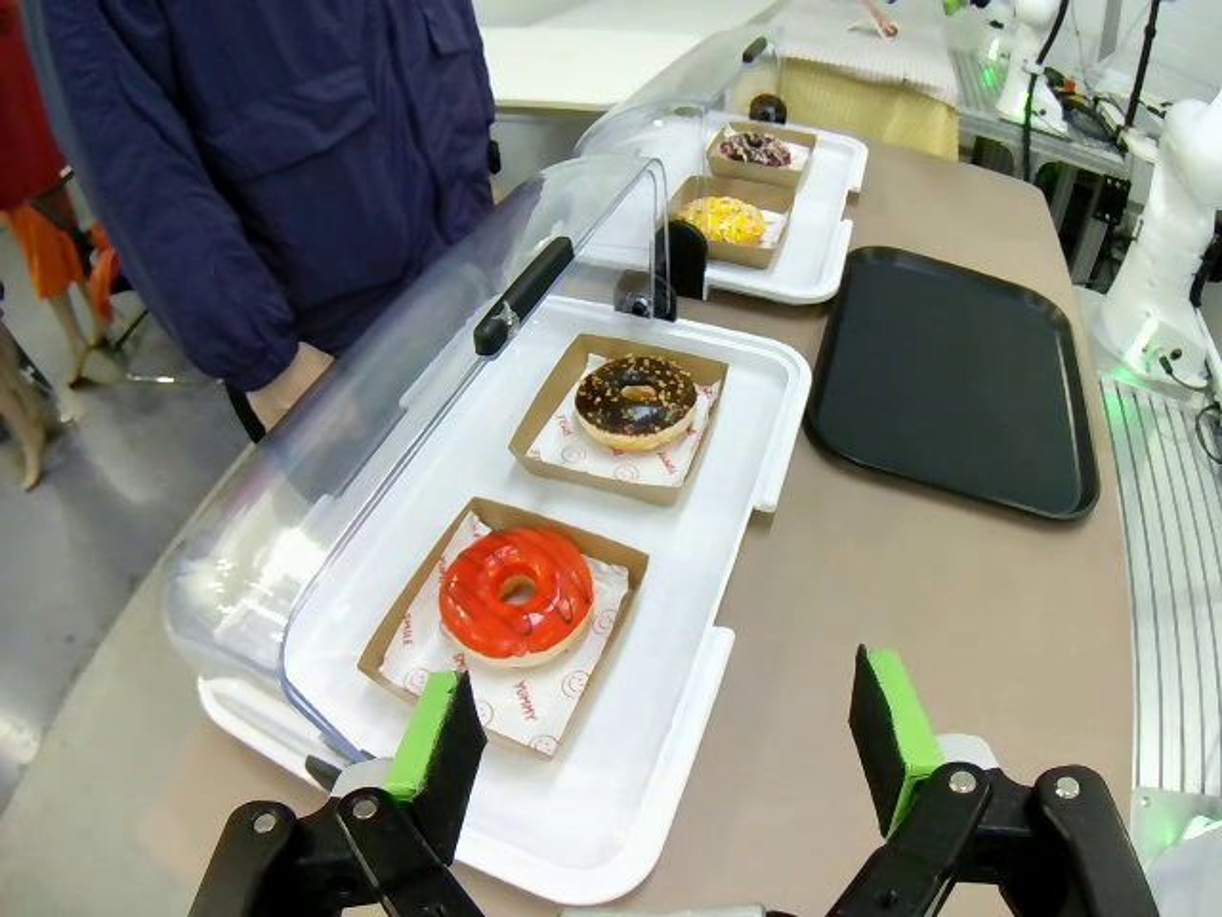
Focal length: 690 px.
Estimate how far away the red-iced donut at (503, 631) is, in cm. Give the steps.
Physical size ≈ 9.3 cm
Edge pixels: (440, 597), (592, 597)
Size in pixels = 592 - 440 = 152 px
Distance = focal length * physical size / size in pixels = 690 * 9.3 / 152 = 42.2 cm
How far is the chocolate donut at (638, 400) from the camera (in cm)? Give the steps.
Physical size ≈ 9.4 cm
Edge pixels: (575, 403), (695, 403)
Size in pixels = 695 - 575 = 120 px
Distance = focal length * physical size / size in pixels = 690 * 9.4 / 120 = 54.0 cm
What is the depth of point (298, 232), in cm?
55.9
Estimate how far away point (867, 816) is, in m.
0.345
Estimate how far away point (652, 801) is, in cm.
34.0
